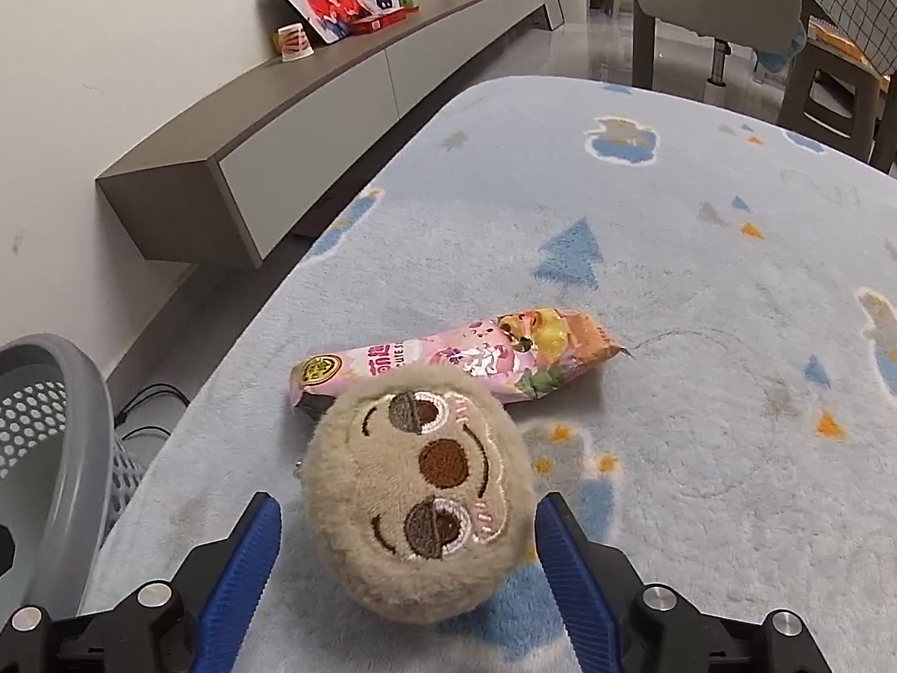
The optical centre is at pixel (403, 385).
Assuming the axes x right, y down, z forward, what is the location of the pink snack wrapper in millimetres relative to the camera?
Answer:
(44, -15, 170)
Compute the position of the round plush sloth keychain relative to the camera in millimetres. Axis convention: x right, y down, z forward.
Answer:
(3, 27, 115)
